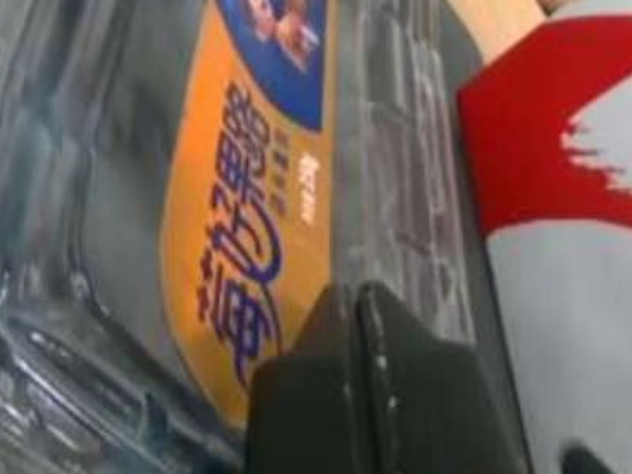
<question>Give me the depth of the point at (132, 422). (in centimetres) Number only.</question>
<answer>13.2</answer>
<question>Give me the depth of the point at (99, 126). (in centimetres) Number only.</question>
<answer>15.3</answer>
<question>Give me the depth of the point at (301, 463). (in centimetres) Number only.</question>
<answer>10.9</answer>
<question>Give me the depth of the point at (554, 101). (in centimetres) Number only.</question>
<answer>32.4</answer>
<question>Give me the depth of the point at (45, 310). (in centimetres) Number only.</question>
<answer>12.9</answer>
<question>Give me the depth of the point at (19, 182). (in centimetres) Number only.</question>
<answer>13.5</answer>
